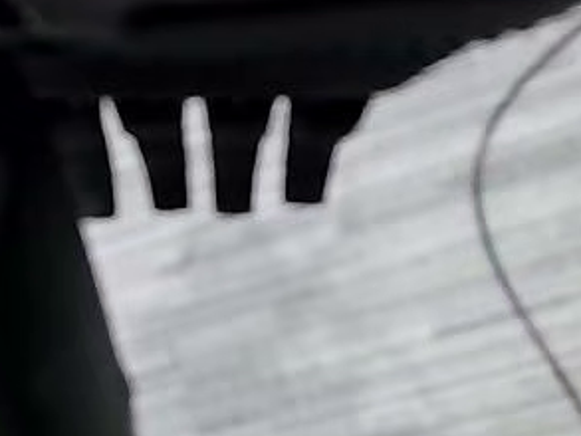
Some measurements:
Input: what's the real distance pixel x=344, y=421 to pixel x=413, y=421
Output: approximately 6.8 centimetres
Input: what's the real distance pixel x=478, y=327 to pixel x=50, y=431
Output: approximately 61.2 centimetres
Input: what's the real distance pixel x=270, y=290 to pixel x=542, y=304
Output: approximately 27.3 centimetres
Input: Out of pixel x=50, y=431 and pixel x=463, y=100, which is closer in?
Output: pixel x=50, y=431
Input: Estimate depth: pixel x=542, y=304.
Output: approximately 63.0 centimetres
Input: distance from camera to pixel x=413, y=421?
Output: approximately 61.6 centimetres
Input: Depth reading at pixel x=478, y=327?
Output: approximately 62.8 centimetres
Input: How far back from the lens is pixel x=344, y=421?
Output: approximately 62.2 centimetres
